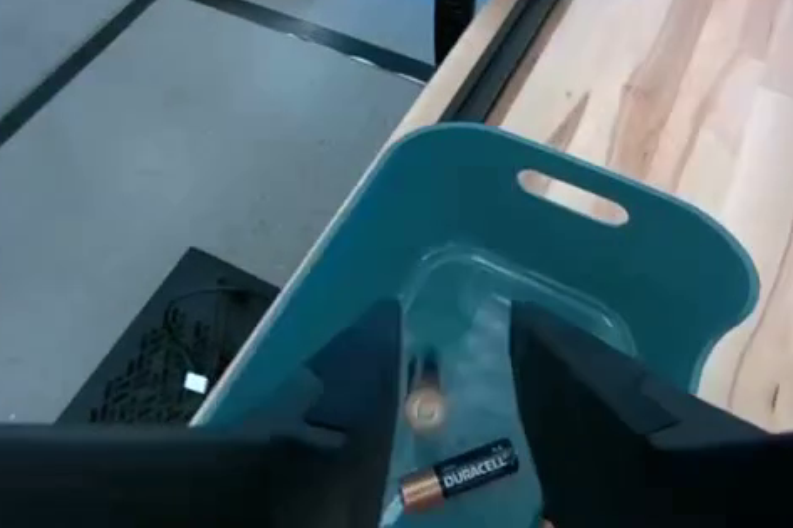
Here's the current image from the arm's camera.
the battery seen at column 458, row 478 observed depth - 8.8 inches.
